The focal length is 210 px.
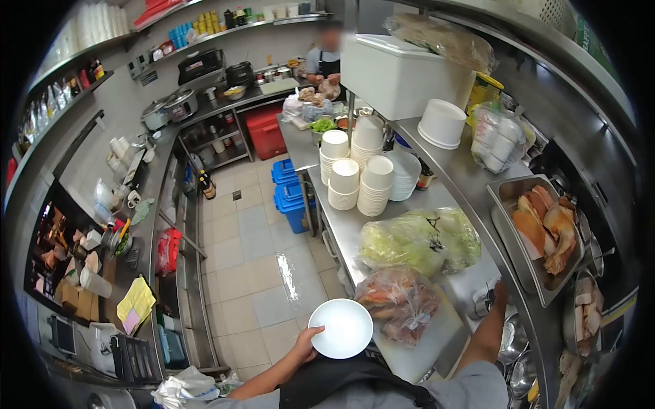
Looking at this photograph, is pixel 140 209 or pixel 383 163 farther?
pixel 140 209

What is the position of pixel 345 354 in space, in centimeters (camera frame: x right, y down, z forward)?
(4.4, 36.0, 44.2)

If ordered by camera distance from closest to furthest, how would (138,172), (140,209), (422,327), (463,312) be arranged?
(422,327), (463,312), (140,209), (138,172)

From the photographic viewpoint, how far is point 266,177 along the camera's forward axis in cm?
221.5

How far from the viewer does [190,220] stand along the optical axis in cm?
170.7

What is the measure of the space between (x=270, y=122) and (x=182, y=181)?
3.606 feet

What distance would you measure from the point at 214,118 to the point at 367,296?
2.319 meters

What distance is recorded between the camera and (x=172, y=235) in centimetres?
119.3

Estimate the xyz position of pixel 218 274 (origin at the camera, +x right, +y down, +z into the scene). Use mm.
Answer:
(-974, 551, 1628)

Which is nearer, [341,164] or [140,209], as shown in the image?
[341,164]

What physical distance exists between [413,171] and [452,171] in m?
0.407

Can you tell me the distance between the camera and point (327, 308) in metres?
0.509

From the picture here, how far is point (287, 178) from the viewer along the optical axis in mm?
1625

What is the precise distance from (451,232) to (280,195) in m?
1.172

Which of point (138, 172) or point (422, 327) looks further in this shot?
point (138, 172)

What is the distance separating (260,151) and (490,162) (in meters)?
2.231

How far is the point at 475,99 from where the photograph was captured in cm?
46.1

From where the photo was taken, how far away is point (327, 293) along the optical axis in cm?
154.4

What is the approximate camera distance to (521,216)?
28.8 centimetres

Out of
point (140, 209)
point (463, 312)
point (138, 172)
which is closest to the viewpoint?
point (463, 312)

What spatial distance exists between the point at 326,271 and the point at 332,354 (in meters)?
1.165

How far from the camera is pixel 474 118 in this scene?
397 millimetres

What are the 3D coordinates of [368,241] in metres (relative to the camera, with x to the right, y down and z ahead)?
(0.148, 0.105, 0.759)
